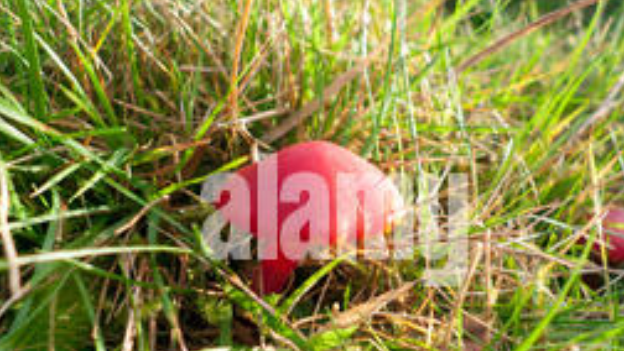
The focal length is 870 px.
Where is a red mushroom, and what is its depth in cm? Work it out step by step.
Location: (308, 206)
Opposite edges: (229, 221), (394, 186)
Apparent span = √((394 - 229)² + (221 - 186)²) = 169 px
Real span ≈ 4.3 cm
Depth = focal length · real span / apparent span = 870 · 4.3 / 169 = 22.1 cm
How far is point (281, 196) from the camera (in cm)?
22.2
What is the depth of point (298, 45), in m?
0.29
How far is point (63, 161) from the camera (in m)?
0.24
